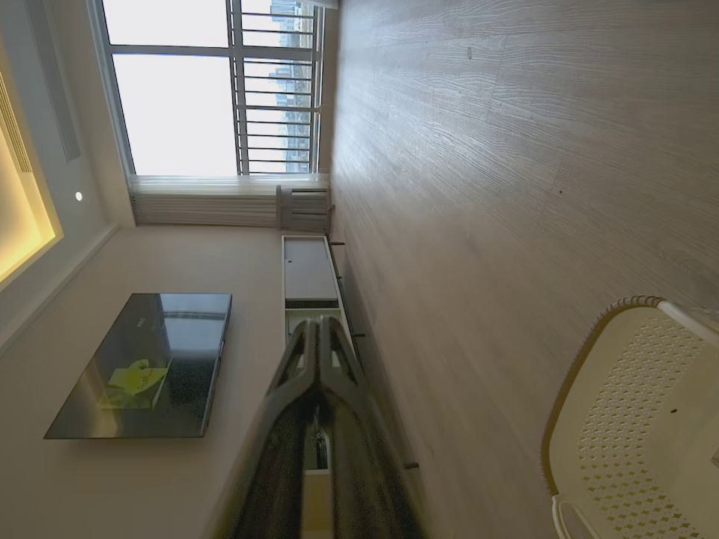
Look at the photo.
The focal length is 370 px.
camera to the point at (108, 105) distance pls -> 3.33 metres or so.
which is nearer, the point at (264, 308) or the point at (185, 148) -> It's the point at (264, 308).
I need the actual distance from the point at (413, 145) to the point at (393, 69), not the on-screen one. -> approx 0.46 metres
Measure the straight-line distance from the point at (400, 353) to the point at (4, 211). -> roughly 3.19 metres
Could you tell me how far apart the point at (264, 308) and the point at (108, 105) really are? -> It's about 2.69 metres.
